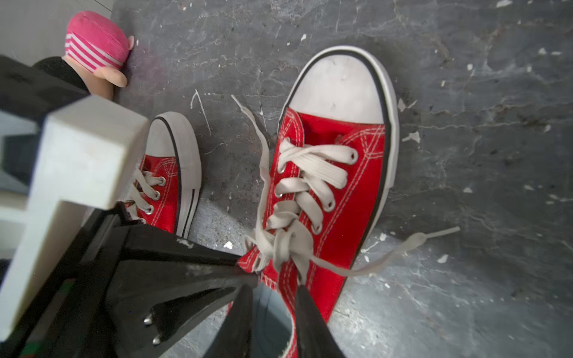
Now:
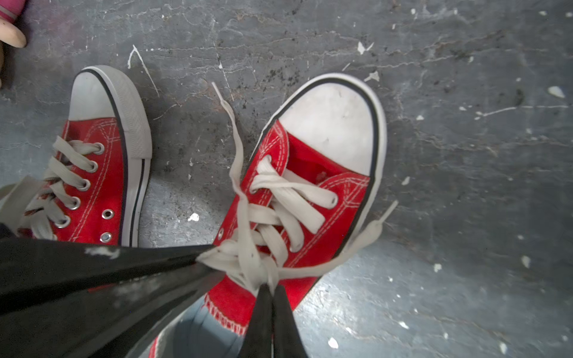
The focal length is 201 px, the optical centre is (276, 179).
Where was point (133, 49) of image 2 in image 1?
[195, 93]
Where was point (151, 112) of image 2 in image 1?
[203, 147]
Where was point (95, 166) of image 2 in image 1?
[158, 195]
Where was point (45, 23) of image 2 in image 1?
[139, 68]
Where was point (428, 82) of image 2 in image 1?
[481, 149]
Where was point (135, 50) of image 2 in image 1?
[196, 93]
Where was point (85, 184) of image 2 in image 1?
[150, 209]
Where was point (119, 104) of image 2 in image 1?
[179, 145]
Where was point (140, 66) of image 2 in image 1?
[199, 107]
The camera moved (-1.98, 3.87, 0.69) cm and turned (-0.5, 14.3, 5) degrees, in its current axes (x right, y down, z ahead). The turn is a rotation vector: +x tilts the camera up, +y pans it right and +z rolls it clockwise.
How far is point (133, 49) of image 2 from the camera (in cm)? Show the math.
Same point in image 1: (195, 93)
Lens distortion: small, but non-square pixels can throw off triangulation
Estimated depth ≈ 22.6 cm
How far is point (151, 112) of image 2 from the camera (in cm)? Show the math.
Same point in image 1: (203, 147)
Lens distortion: small
With the camera's turn undone = (203, 147) rotated by (0.5, -14.3, -5) degrees = (136, 150)
Disparity in y = 150 - 112 = 38 px
Pixels from centre = 150 - 179 = -29 px
Depth = (focal length * move down - pixels from centre * move ahead) / disparity = (201 * 3.87 - (-29) * 0.69) / 38 = (777.87 - (-20.01)) / 38 = 797.88 / 38 = 21.0 cm
